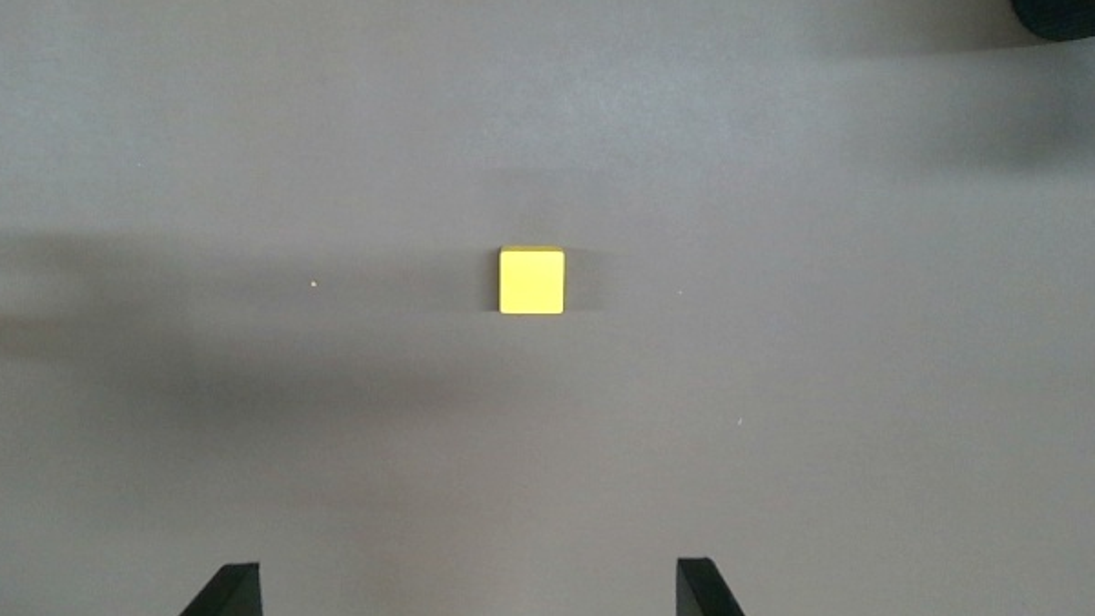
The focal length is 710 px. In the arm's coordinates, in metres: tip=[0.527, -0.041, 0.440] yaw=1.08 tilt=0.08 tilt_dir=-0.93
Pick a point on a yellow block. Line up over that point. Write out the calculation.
Yellow block: pixel (532, 279)
Where the gripper would land: (514, 298)
Gap right in the image ≈ 0.014 m
Gap up in the image ≈ 0.014 m
Image right, in the arm's axes = (cos(yaw), sin(yaw)) = (cos(1.08), sin(1.08)) = (0.471, 0.882)
Image up, in the arm's axes = (-sin(yaw), cos(yaw)) = (-0.882, 0.471)
Move = gap right × image right + gap up × image up = 0.014 × (0.471, 0.882) + 0.014 × (-0.882, 0.471) = (-0.006, 0.019) m
New position = tip + move = (0.527, -0.041) + (-0.006, 0.019) = (0.521, -0.022) m
Distance to move = √((-0.006)² + 0.019²) = 0.01992 m
Already lined up (within 0.02 m)? 0.01992 < 0.02, so yes
